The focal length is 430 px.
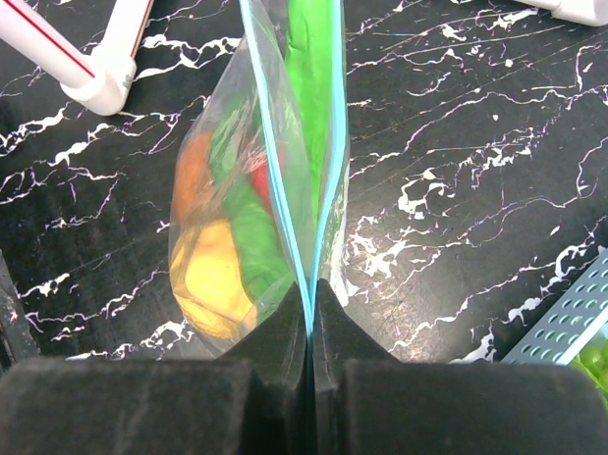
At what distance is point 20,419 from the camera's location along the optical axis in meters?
0.031

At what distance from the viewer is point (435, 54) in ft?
1.156

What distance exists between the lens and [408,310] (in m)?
0.328

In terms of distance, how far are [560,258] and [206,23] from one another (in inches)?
13.78

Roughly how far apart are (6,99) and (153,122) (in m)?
0.131

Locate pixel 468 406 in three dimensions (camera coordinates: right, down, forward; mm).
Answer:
(12, 13, 31)

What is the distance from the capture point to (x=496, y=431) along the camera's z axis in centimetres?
3.0

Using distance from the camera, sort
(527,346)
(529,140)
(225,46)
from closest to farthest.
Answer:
(527,346) < (529,140) < (225,46)

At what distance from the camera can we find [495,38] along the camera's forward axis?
35.1cm

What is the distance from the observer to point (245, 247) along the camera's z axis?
0.753ft

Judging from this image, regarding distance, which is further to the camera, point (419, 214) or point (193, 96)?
point (193, 96)

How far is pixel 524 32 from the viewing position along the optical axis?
351 mm

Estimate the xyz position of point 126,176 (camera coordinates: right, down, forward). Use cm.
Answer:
(-14.6, -4.2, 35.4)

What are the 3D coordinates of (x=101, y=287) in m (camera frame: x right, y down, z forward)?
(-0.162, 0.048, 0.344)

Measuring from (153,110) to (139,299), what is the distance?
157mm

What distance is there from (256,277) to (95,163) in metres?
0.217

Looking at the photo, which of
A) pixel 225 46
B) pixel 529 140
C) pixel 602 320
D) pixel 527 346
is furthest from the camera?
pixel 225 46

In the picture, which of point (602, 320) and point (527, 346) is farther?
point (527, 346)

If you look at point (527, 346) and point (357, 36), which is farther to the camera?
point (357, 36)

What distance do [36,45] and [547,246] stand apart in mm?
378

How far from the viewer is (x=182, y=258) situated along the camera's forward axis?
0.253 metres

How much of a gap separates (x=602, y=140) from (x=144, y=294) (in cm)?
38.9

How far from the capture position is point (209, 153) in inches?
11.00
